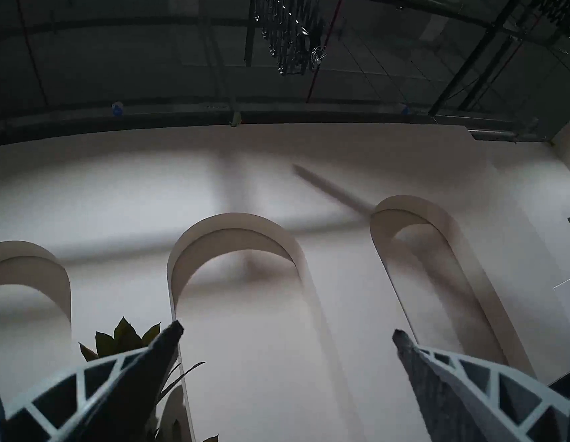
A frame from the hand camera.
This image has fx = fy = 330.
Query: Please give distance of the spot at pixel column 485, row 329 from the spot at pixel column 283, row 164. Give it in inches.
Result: around 73.5 in
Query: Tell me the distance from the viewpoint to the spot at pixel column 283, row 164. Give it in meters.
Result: around 2.344 m
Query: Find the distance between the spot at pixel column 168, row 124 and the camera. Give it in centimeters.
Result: around 236.2 cm
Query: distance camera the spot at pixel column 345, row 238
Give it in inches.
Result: around 81.9 in
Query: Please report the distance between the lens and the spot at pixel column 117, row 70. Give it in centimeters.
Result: around 352.2 cm
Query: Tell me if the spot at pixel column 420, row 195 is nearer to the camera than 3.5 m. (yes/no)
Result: yes
